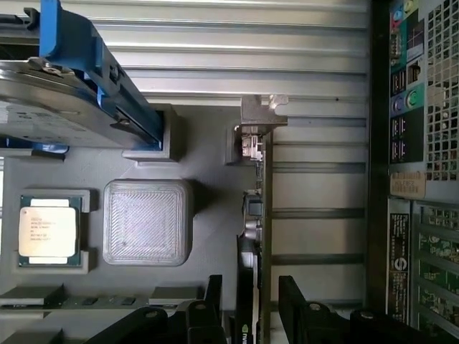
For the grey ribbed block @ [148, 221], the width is 0.029 m.
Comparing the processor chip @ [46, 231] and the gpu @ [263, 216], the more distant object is the processor chip.
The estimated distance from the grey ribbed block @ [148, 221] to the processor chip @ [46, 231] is 0.167 m.
